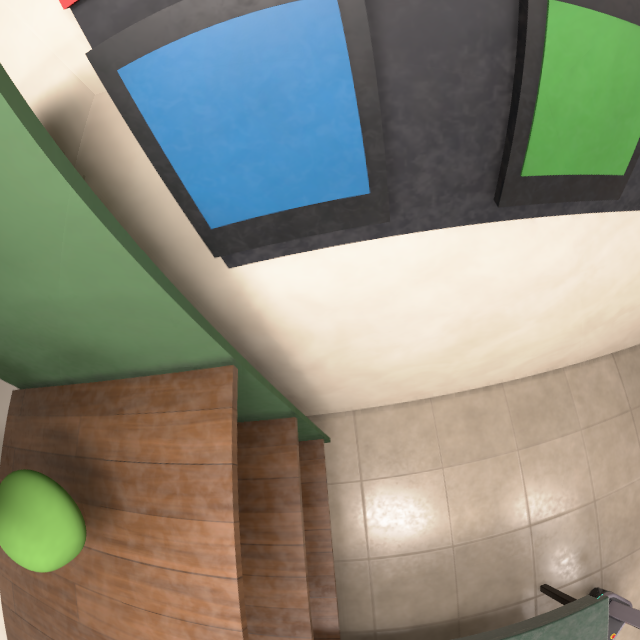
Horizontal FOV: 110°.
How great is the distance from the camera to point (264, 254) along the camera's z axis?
87.6 cm

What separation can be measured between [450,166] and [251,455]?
126.1cm

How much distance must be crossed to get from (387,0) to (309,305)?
956mm

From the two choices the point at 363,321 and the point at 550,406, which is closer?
the point at 363,321

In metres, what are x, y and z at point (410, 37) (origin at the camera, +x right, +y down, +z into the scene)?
(0.153, -0.478, 0.406)

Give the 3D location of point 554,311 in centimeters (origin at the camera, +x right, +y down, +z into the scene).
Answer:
(116.4, -4.2, 137.1)

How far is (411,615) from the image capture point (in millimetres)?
1620

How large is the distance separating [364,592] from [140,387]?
2122 millimetres

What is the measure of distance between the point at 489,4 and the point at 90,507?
58.72 inches

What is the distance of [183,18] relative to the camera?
319 mm

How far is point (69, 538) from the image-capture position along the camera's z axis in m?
0.431

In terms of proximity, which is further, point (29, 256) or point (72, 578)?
point (72, 578)

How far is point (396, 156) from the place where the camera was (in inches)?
24.96

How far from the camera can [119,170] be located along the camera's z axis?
0.615 meters

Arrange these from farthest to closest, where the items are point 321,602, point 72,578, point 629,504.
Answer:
1. point 629,504
2. point 321,602
3. point 72,578

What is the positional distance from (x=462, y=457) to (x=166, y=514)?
2100mm

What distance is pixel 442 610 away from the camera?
5.215 feet

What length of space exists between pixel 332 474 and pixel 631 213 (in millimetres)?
2367

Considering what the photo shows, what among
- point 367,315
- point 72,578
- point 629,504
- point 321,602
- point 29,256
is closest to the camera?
point 29,256

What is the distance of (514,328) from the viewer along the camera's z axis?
1.489 metres

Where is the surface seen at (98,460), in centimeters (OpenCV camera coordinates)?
(-65.4, 41.5, 77.2)

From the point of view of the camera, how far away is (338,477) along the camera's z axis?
2255mm
